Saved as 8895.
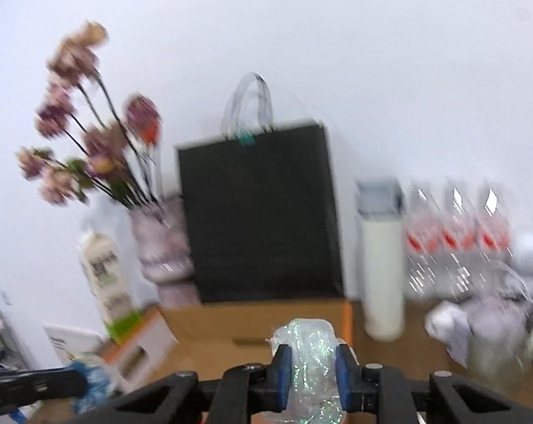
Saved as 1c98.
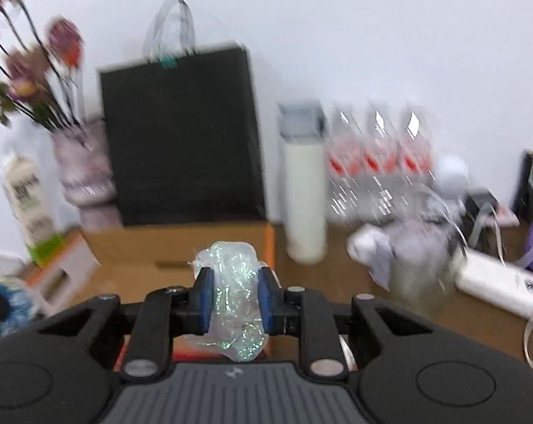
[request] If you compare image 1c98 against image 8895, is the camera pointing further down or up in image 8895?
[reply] up
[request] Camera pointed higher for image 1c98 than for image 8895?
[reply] no
